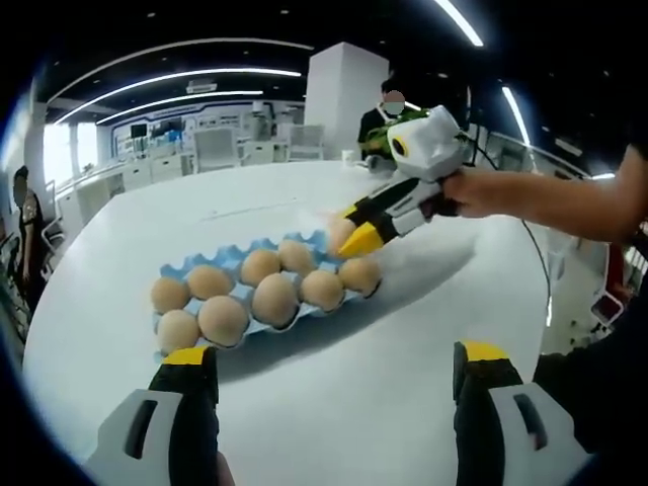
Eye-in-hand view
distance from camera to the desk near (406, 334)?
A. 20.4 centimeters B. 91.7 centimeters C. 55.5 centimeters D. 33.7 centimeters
A
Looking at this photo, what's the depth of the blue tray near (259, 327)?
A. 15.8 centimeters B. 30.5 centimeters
A
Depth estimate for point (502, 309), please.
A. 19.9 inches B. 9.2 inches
B
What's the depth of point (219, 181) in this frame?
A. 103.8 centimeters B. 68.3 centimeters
B
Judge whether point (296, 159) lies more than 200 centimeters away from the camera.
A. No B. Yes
B
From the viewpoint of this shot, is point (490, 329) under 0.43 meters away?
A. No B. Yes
B
